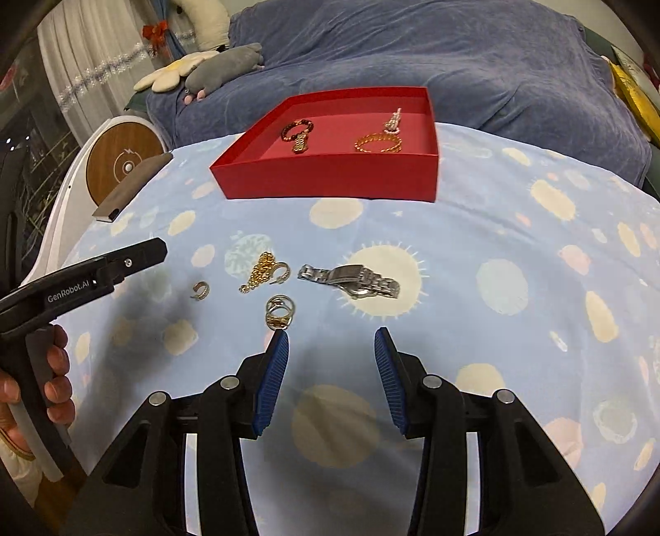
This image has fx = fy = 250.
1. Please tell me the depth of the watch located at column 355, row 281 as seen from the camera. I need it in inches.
Around 7.0 inches.
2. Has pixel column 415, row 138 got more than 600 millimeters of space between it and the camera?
No.
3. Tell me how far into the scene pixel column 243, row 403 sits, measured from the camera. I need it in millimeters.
Around 65 millimeters.
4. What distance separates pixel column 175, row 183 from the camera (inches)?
Around 14.2 inches.
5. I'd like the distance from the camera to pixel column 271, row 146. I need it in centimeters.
Around 35.2 centimeters.
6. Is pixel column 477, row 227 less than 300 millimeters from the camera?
Yes.
